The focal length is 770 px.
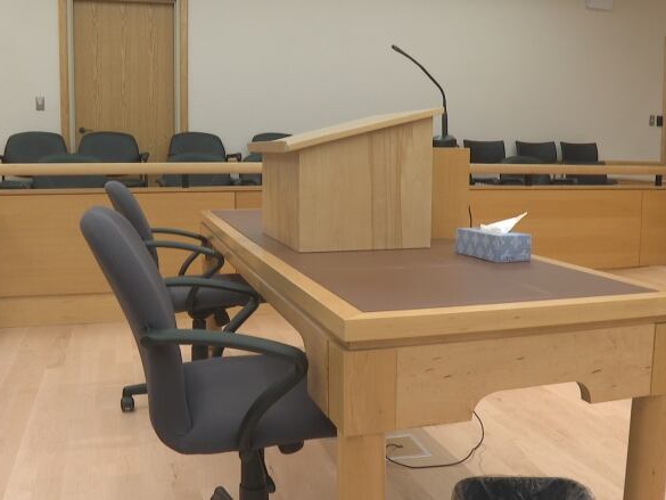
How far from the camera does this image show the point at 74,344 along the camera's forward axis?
3602 millimetres

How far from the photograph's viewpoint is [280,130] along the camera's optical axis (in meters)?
7.10

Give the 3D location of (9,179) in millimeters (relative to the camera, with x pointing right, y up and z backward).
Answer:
(-2322, 507, -5642)

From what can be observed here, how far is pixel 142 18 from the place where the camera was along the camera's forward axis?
6.78 meters

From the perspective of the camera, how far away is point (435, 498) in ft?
6.81

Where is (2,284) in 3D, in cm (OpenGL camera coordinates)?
(-159, -16, -379)

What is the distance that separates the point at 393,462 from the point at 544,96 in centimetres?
660

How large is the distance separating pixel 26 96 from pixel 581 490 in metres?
5.95

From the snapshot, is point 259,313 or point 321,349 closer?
point 321,349

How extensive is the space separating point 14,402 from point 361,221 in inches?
65.5

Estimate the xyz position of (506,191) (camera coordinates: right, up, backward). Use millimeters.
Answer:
(1002, 336, -4428)

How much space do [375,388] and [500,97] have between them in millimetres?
7130

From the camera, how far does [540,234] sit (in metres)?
4.49

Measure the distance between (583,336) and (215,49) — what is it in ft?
19.7

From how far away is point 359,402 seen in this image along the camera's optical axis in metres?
1.21

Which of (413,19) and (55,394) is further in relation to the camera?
(413,19)

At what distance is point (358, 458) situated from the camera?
1.24m

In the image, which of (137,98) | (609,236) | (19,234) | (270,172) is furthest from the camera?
(137,98)

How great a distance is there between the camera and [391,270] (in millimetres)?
1621

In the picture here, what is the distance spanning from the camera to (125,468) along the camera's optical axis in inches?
89.5

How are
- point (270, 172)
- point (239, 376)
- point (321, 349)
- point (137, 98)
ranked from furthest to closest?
point (137, 98), point (270, 172), point (239, 376), point (321, 349)

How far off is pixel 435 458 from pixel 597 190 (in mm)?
2793

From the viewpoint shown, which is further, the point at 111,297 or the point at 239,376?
the point at 111,297
